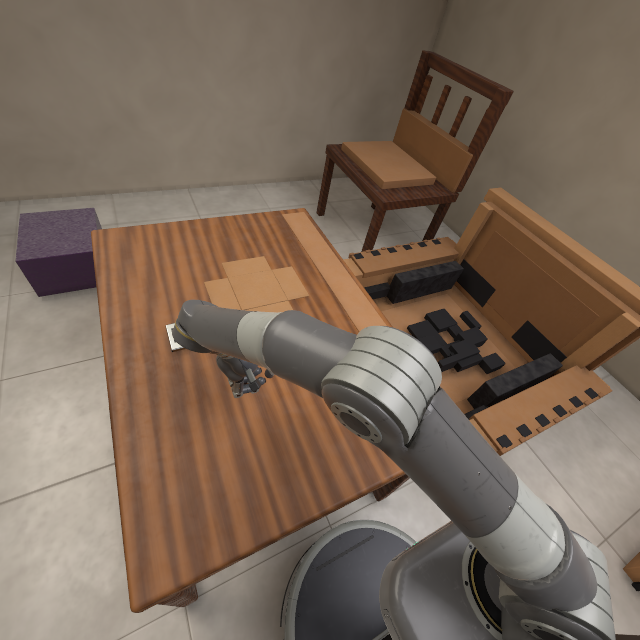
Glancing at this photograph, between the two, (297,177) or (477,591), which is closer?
(477,591)

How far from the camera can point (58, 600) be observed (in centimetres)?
120.8

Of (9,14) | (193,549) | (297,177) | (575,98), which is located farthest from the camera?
(297,177)

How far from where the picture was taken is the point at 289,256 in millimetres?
1457

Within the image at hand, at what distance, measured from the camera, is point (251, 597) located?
1300mm

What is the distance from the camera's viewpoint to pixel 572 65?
86.85 inches

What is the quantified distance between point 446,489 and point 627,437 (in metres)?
2.55

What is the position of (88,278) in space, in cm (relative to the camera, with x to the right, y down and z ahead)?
(-143.4, -25.7, 208.6)

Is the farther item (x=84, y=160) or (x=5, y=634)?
(x=84, y=160)

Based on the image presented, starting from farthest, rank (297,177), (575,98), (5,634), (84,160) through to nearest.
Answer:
1. (297,177)
2. (84,160)
3. (575,98)
4. (5,634)

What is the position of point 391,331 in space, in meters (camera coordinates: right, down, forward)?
(0.072, 0.012, 0.339)

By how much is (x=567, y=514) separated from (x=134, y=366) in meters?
2.12

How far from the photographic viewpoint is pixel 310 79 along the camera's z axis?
2848mm

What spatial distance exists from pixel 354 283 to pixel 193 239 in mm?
705

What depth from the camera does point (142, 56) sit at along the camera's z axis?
7.498ft

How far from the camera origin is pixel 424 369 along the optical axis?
32.5 centimetres

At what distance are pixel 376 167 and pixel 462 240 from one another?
32.24 inches

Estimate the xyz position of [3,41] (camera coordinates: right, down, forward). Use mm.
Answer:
(-1857, -1634, 1975)

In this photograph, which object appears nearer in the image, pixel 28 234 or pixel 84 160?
pixel 28 234

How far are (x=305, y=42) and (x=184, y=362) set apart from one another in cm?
282.0

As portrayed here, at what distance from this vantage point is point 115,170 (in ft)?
8.91

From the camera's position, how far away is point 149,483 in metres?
0.81

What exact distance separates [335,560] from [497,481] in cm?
110.7
